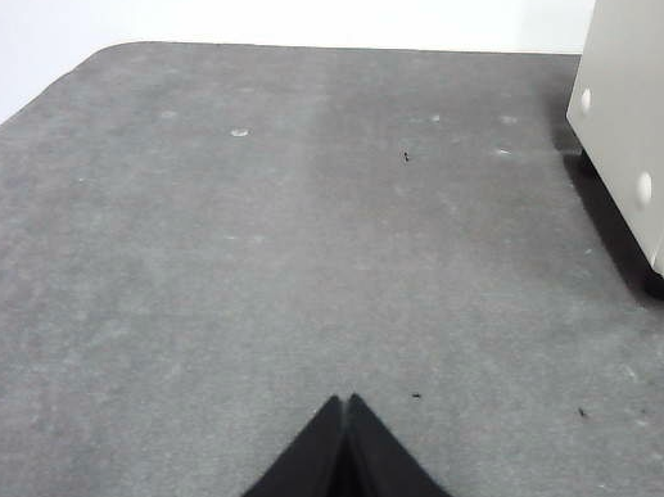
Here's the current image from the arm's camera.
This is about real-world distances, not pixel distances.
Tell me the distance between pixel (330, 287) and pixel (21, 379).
0.161m
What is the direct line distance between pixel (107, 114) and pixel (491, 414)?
0.443m
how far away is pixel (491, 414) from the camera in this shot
0.259m
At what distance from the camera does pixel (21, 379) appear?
0.277m
